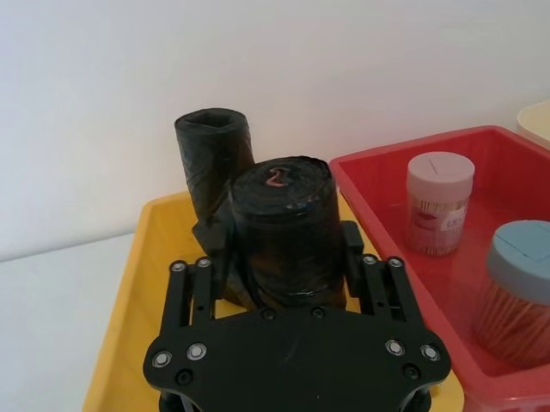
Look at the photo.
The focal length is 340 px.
the garbage bag located at (284, 210) vs the yellow plastic bin located at (142, 267), which is further away
(A) the garbage bag
(B) the yellow plastic bin
Answer:
(B) the yellow plastic bin
How far does the camera sit from the spot at pixel (436, 14)?
(A) 12.5 cm
(B) 35.6 cm
(C) 21.1 cm
(D) 59.9 cm
Answer:
(B) 35.6 cm
Need depth of the spot at pixel (198, 134) from the camera.
(A) 88.9 cm
(B) 41.9 cm
(C) 188.9 cm
(D) 19.7 cm
Answer:
(D) 19.7 cm
I'd like the distance from the camera to the spot at pixel (369, 355).
(A) 14.6 cm
(B) 10.4 cm
Answer:
(B) 10.4 cm
Tell me how much more distant the spot at pixel (149, 161) is than the spot at pixel (51, 339).
(A) 9.2 cm
(B) 13.7 cm
(C) 4.2 cm
(D) 6.2 cm
Answer:
(D) 6.2 cm
The spot at pixel (434, 117) — depth?
(A) 21.9 cm
(B) 42.3 cm
(C) 81.7 cm
(D) 11.4 cm
Answer:
(B) 42.3 cm
depth from camera for the spot at pixel (384, 46)
(A) 36.3 cm
(B) 73.2 cm
Answer:
(A) 36.3 cm
